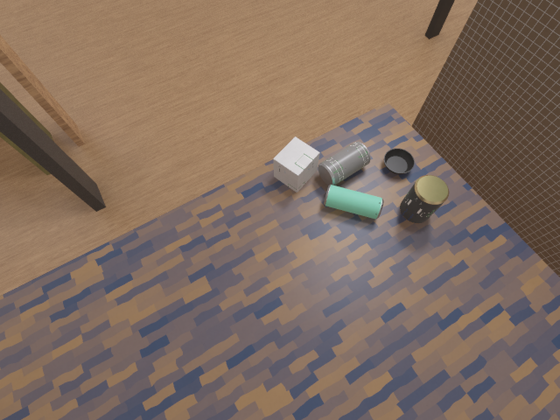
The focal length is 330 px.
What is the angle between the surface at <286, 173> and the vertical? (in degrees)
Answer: 1 degree
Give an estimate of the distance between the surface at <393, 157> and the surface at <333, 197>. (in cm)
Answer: 22.9 centimetres
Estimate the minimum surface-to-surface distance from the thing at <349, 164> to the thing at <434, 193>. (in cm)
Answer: 12.2 centimetres
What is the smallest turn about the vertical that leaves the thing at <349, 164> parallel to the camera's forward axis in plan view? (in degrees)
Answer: 57 degrees
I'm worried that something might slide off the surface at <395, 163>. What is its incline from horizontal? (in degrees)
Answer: 0 degrees
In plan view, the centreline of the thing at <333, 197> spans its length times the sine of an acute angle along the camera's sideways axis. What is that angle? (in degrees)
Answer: 72 degrees
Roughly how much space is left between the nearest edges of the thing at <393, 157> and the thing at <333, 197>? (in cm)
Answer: 9.1 centimetres
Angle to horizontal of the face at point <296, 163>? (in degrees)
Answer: 0 degrees
